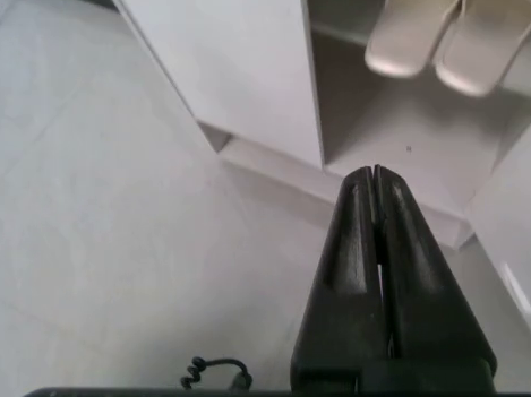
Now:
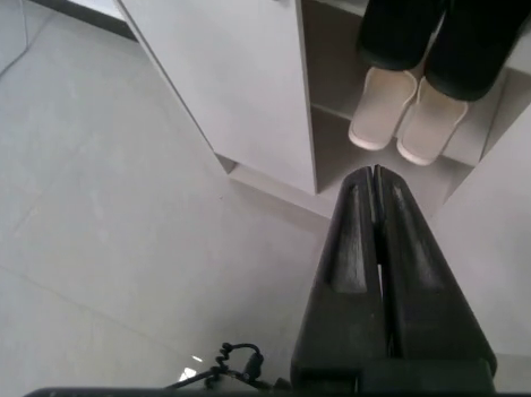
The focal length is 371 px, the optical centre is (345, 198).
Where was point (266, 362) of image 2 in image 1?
[256, 383]
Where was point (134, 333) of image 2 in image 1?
[92, 349]
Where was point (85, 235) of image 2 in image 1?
[42, 230]
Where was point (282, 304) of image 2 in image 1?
[280, 311]
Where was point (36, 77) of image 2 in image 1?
[5, 57]
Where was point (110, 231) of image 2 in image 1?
[72, 224]
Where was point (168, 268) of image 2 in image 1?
[139, 268]
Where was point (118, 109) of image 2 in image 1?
[93, 88]
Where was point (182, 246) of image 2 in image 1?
[158, 240]
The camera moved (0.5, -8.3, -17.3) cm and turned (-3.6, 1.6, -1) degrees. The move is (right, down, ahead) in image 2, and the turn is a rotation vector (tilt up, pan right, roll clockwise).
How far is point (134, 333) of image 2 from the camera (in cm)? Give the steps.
Same point in image 1: (92, 349)
Lens distortion: small
Without the rotation = (92, 349) rotated by (3.6, -1.6, 1) degrees = (80, 321)
Parallax in x = 80 - 134 = -54 px
Pixels from centre = 80 - 345 = -265 px
Depth = (focal length * move right - pixels from centre * move ahead) / parallax = (371 * 0.5 - (-265) * (-17.3)) / (-54) = (185.5 - 4584.5) / (-54) = -4399 / (-54) = 81.5 cm
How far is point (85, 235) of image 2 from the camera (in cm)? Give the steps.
Same point in image 1: (42, 230)
Lens distortion: small
Without the rotation = (42, 230) rotated by (3.6, -1.6, 1) degrees = (25, 202)
Parallax in x = 25 - 85 = -60 px
Pixels from centre = 25 - 345 = -320 px
Depth = (focal length * move right - pixels from centre * move ahead) / parallax = (371 * 0.5 - (-320) * (-17.3)) / (-60) = (185.5 - 5536) / (-60) = -5350.5 / (-60) = 89.2 cm
